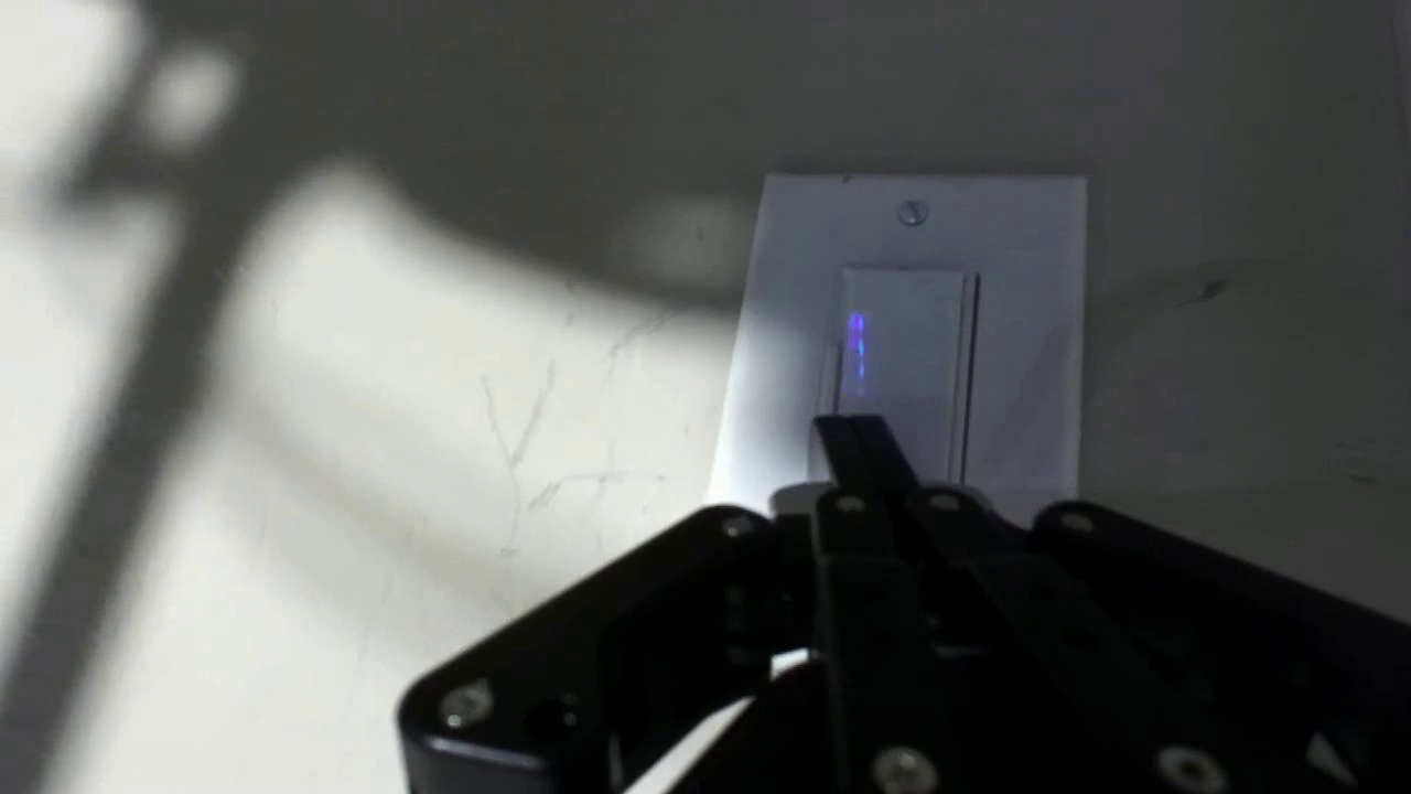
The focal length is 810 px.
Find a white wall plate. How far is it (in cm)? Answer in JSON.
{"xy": [1025, 331], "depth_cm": 18.7}
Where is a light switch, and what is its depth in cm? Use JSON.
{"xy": [907, 343], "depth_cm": 19.3}
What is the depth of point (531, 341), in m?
0.220
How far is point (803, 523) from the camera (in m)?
0.132
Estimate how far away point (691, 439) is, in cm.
20.0
